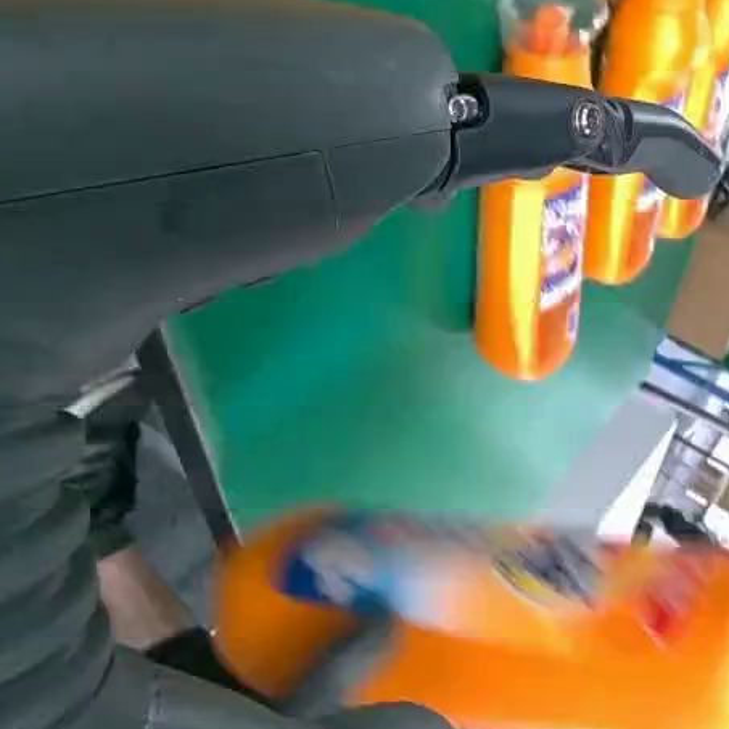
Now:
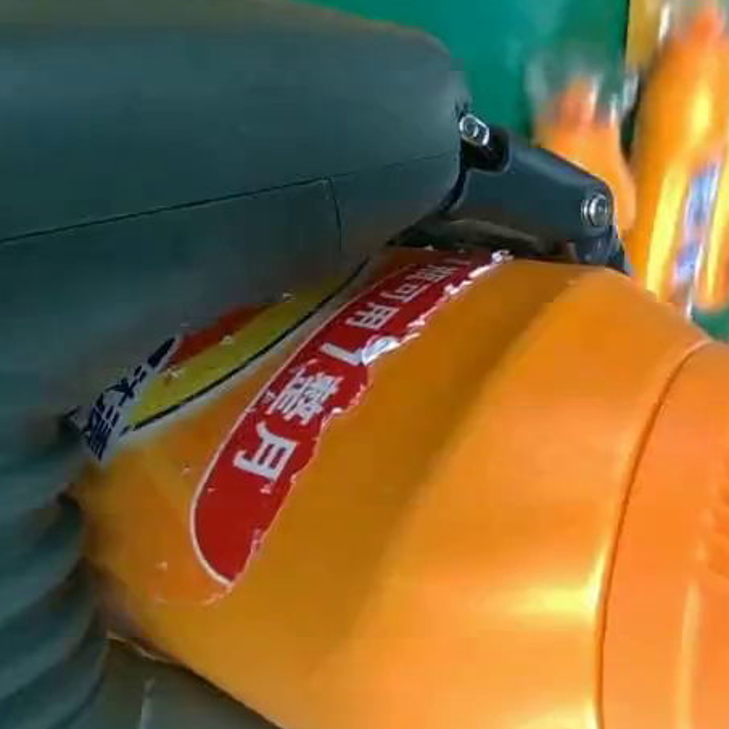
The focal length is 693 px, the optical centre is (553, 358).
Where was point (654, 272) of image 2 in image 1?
[619, 203]
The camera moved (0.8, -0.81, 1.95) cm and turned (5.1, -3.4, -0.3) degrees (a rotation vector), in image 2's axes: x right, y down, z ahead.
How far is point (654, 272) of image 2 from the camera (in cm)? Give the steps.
In image 1: (619, 203)
Lens distortion: small
Without the rotation = (619, 203) rotated by (-5.1, 3.4, 0.3) degrees = (660, 266)
Shift in x = 660 − 654 = 6 px, too small to triangulate
Estimated depth ≈ 53.5 cm
